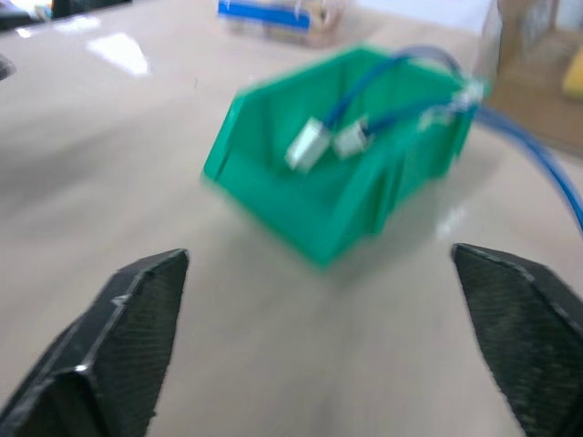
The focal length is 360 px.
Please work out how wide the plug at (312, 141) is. 2.4 cm
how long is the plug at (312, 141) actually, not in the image 4.1 cm
